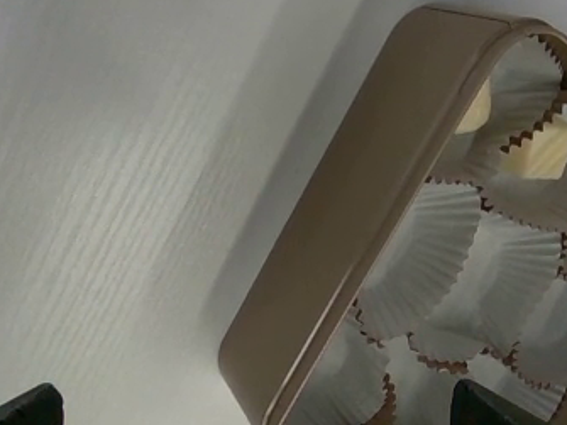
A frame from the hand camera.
Suppose the vacant paper cup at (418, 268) gets flicked horizontally so it leaves the picture as soon as possible. Does it go right or left?
(A) left (B) right
B
The vacant paper cup would fall on which page of a book spread, right or left, if the image is printed as-is?
(A) right (B) left
A
